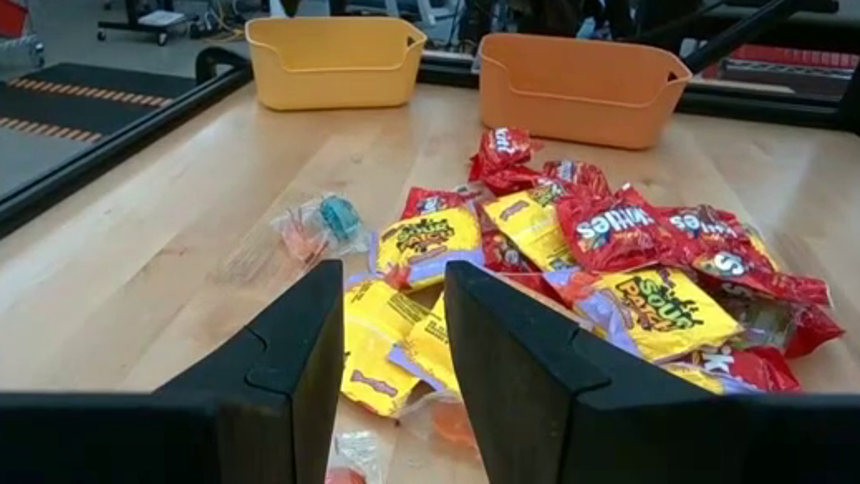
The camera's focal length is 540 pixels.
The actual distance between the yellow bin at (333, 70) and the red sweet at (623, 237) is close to 15 in.
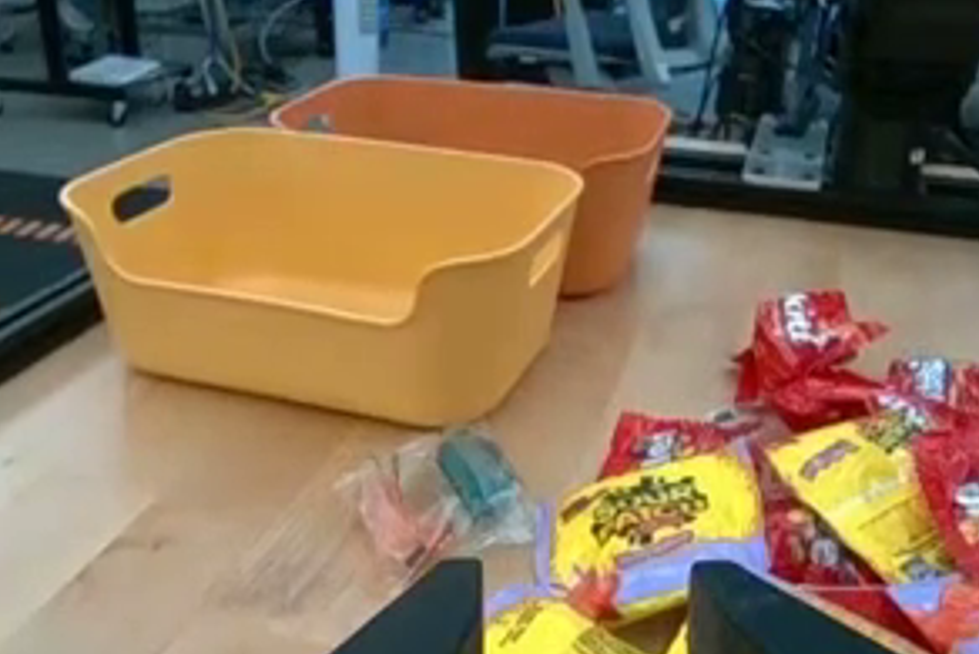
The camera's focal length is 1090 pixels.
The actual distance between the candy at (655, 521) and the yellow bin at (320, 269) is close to 11 in.
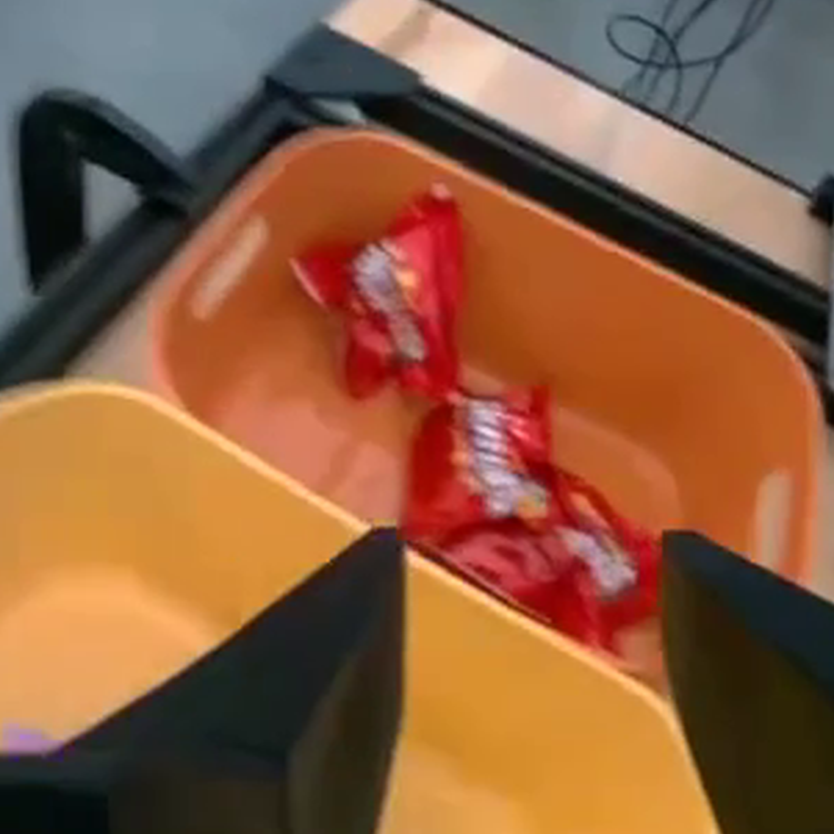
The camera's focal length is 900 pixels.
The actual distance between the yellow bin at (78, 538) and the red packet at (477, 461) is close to 5 in.
